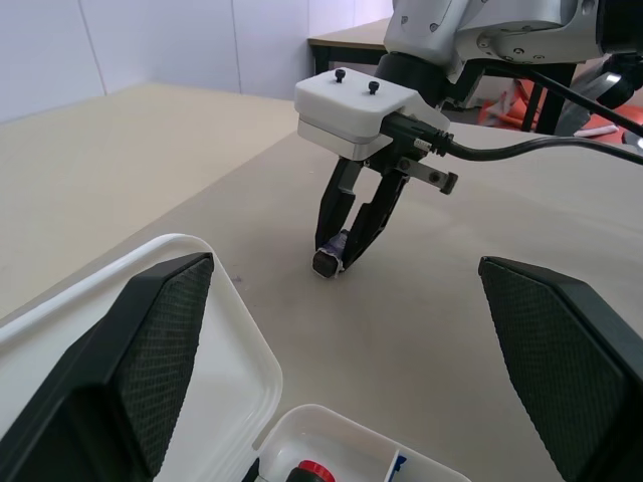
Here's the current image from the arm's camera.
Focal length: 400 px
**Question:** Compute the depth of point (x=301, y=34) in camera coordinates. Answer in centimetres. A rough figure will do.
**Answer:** Estimated at 114 cm.

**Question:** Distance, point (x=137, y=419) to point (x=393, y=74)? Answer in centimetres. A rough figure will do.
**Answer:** 23 cm or so.

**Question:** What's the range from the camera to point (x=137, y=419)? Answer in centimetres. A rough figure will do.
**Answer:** 6 cm.

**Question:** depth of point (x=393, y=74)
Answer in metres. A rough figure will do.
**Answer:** Roughly 0.24 m from the viewpoint.

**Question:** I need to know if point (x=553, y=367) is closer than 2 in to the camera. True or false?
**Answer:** false

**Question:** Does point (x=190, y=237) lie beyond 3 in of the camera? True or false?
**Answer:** true

